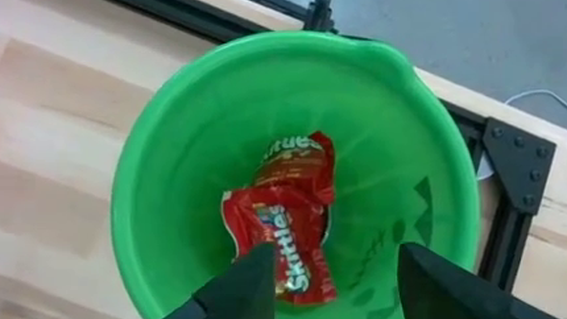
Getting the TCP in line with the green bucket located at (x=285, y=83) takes 0.9 inches left and 1.1 inches up.
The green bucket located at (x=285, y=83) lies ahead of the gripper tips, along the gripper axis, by 5.7 inches.
